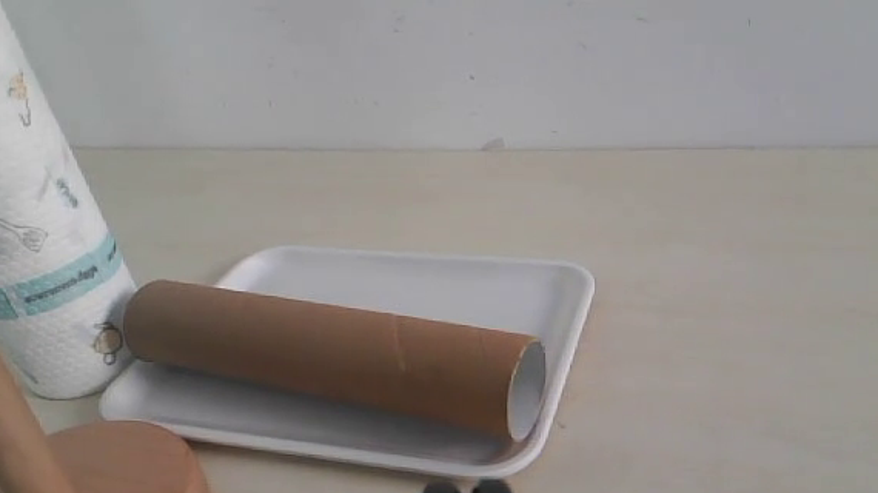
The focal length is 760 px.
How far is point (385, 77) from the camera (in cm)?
70.2
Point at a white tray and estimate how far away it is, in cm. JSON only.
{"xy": [530, 296], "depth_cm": 49.5}
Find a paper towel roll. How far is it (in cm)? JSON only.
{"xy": [59, 287], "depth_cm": 44.0}
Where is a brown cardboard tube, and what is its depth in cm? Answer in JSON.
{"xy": [465, 376], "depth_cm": 35.6}
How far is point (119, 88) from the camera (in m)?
0.803
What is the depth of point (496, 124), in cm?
69.6
